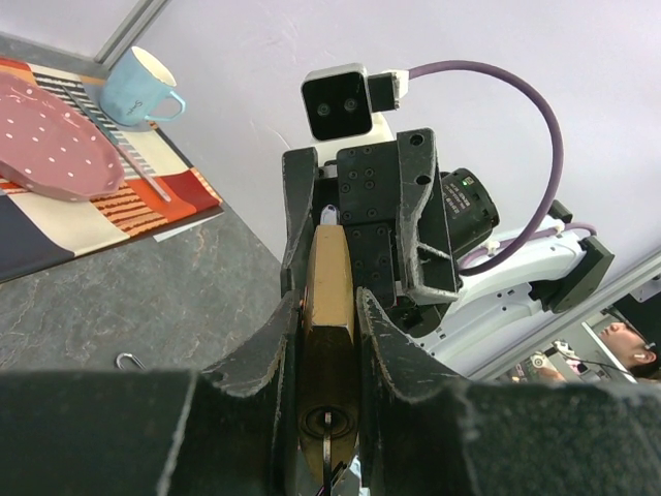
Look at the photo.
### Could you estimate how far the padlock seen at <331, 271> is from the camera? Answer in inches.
Roughly 4.5 in.

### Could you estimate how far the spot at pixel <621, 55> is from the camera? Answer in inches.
Roughly 27.4 in.

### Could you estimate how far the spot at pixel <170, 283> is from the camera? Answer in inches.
Roughly 20.5 in.

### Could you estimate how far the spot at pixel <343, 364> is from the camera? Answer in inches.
Roughly 3.8 in.

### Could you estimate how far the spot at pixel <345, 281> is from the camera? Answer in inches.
Roughly 4.4 in.

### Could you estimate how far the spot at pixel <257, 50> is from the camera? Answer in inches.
Roughly 30.9 in.

